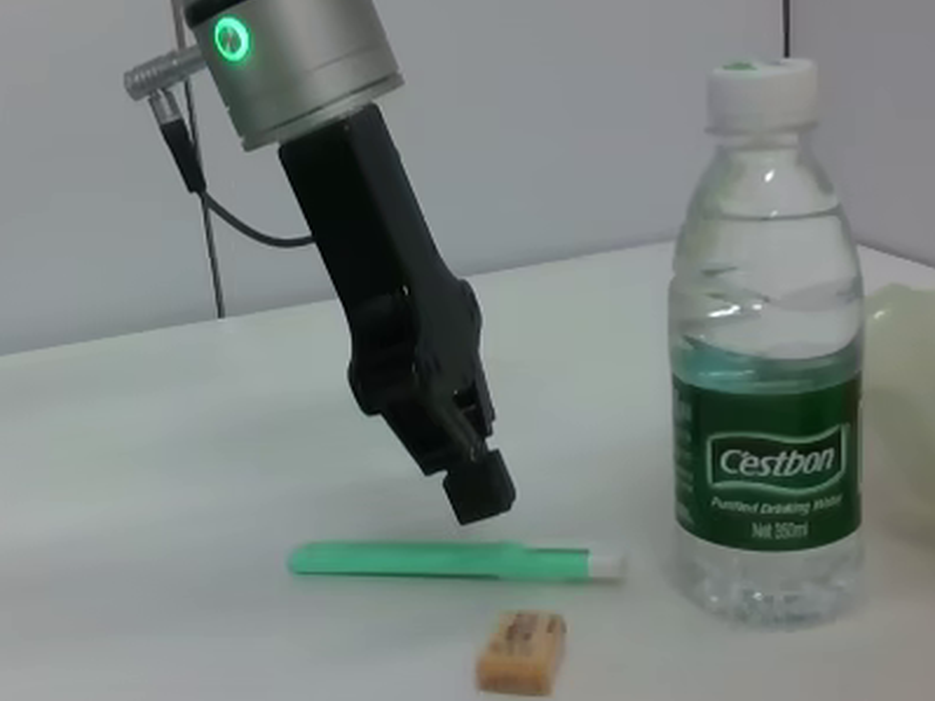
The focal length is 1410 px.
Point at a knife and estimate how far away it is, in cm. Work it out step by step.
Location: (453, 561)
Edges: (289, 561), (626, 561)
Apparent size = 626 − 289 = 337 px
Physical size ≈ 12.7 cm
Distance from the camera = focal length × physical size / apparent size = 1410 × 12.7 / 337 = 53.1 cm
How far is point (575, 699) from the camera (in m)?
0.435
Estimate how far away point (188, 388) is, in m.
0.769
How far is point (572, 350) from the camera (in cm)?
77.1
